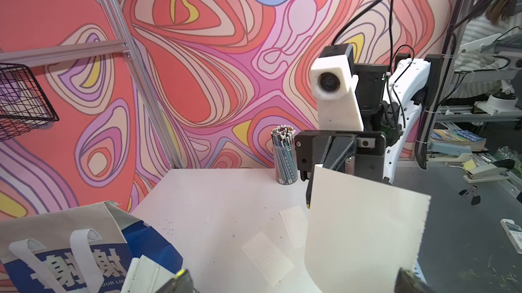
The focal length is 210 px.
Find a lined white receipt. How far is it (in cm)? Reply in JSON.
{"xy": [267, 256], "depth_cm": 53.3}
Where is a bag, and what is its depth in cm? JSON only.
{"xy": [65, 253], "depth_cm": 34.9}
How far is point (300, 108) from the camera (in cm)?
76.2
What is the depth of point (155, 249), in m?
0.427
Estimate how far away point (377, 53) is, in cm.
65.5
